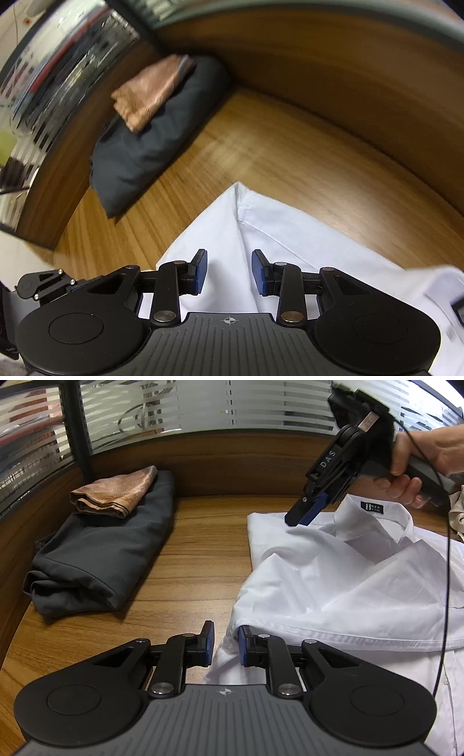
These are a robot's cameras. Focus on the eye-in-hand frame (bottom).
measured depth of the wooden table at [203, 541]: 0.304 m.
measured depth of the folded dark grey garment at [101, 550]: 0.226 m.
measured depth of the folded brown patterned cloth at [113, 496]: 0.282 m.
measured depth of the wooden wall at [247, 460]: 0.370 m.
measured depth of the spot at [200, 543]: 0.301 m.
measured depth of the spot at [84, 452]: 0.327 m.
